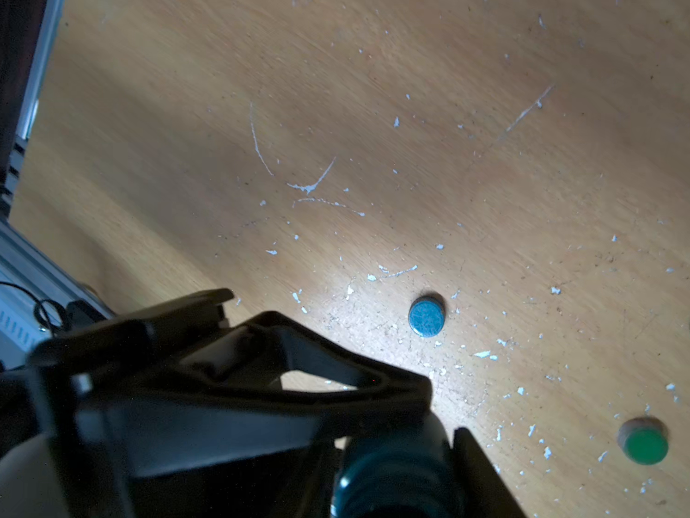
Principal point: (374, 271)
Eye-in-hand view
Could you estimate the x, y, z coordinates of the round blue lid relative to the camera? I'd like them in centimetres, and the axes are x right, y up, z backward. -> (3.8, -3.5, -27.7)
